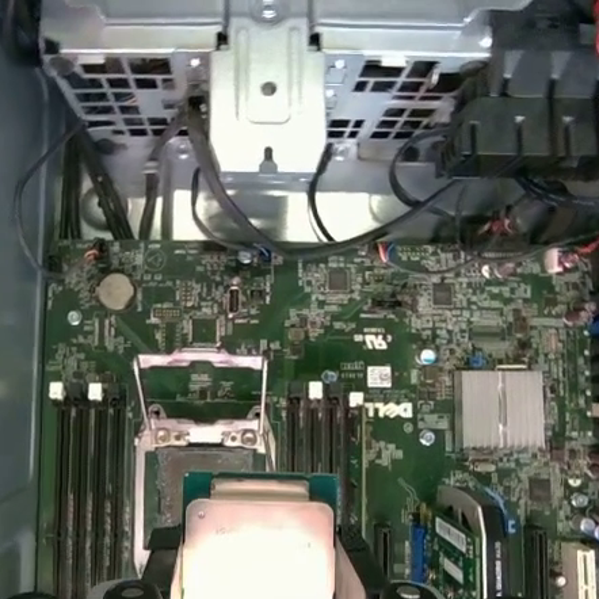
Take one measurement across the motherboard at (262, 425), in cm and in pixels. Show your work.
Physical size ≈ 29.9 cm
Edges: (42, 413), (590, 444)
Size in pixels = √((590 − 42)² + (444 − 413)²) = 549 px
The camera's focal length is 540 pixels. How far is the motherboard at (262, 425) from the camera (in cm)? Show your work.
Distance = focal length × physical size / size in pixels = 540 × 29.9 / 549 = 29.4 cm
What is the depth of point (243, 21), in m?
0.226
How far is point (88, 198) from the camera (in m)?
0.320
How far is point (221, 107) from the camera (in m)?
0.223
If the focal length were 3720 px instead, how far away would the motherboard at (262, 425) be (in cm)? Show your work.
Distance = focal length × physical size / size in pixels = 3720 × 29.9 / 549 = 202.6 cm
